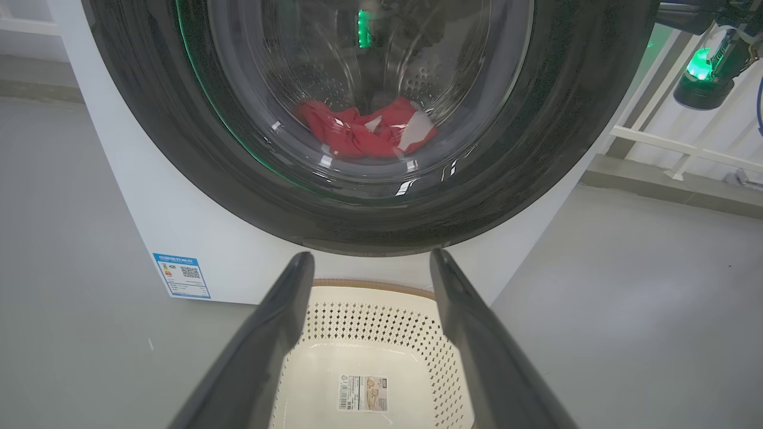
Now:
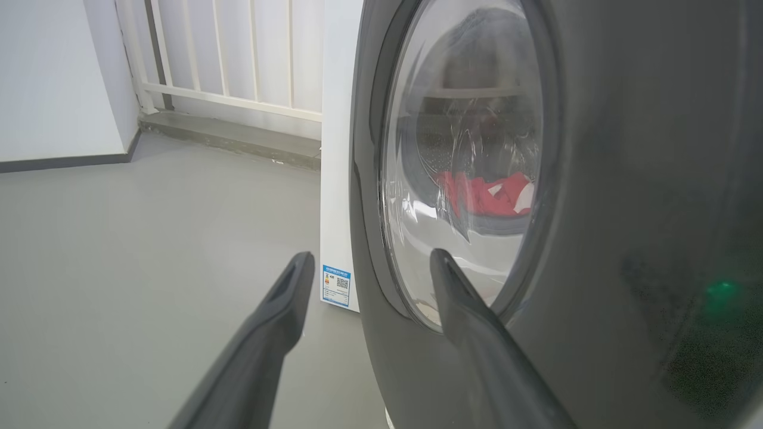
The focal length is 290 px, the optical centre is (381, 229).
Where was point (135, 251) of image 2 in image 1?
out of view
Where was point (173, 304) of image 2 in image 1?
out of view
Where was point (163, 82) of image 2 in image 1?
out of view
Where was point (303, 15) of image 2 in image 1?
out of view
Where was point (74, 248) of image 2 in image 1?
out of view
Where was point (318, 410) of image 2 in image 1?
out of view
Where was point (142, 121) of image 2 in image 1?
out of view
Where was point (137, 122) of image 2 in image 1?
out of view
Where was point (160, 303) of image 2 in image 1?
out of view
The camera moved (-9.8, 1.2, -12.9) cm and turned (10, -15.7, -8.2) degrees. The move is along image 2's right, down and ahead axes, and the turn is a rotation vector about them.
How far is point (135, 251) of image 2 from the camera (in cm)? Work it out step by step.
Match in image 1: out of view, so can't triangulate
Estimated depth ~ 77.0 cm
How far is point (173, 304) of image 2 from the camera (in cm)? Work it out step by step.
Match in image 1: out of view, so can't triangulate
Estimated depth ~ 66.5 cm
